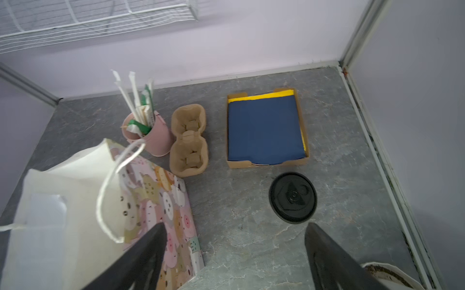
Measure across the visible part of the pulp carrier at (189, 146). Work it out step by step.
Physical span ≈ 21.3 cm
Edge pixels: (189, 104), (189, 176)
Span in pixels = 176 − 104 = 72 px
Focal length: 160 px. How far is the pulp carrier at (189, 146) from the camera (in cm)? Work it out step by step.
Depth = focal length × physical span / span in pixels = 160 × 21.3 / 72 = 47.3 cm
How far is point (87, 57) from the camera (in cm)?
55.9
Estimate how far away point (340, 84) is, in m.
0.534
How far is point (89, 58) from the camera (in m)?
0.561
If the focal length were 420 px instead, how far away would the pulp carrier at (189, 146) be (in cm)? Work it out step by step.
Depth = focal length × physical span / span in pixels = 420 × 21.3 / 72 = 124.2 cm
